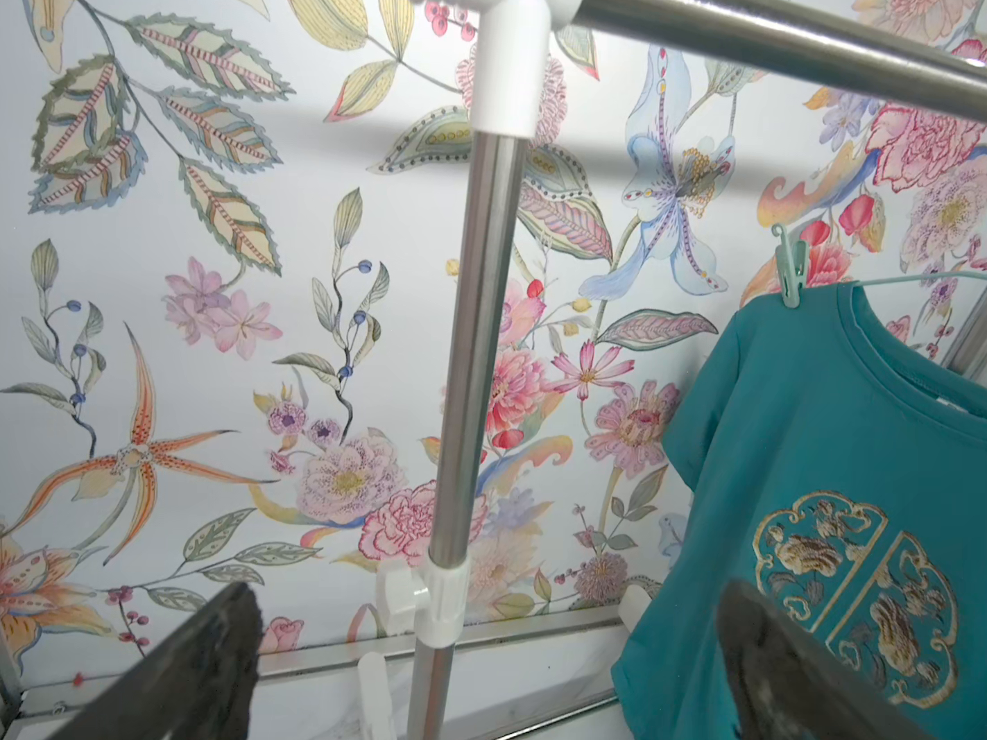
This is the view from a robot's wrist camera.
In the left-right direction, the clothespin at (795,280) is displaced from the claw by 262 millimeters right.
The picture puts the clothespin at (795,280) at a depth of 401 millimeters.
The blue t-shirt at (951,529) sits 423 millimeters from the gripper's fingertips.
